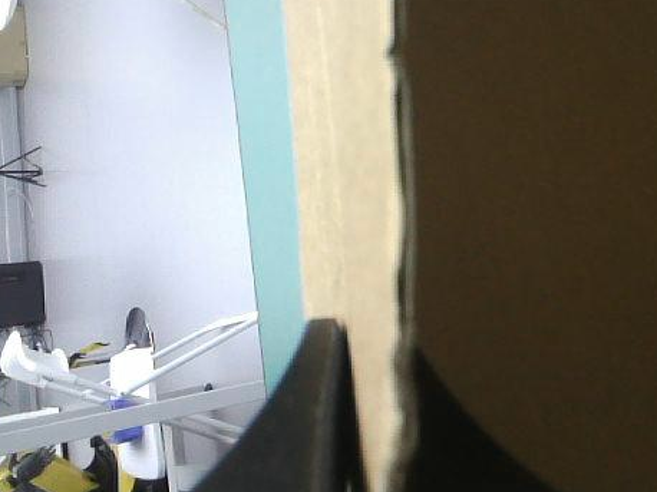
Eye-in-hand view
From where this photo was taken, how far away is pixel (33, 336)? 4.3m
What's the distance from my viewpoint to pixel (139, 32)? 2.9m
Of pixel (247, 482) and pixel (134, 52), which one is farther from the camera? pixel (134, 52)
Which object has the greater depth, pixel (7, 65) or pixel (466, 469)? pixel (7, 65)
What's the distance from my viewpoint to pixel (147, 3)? 2.8m
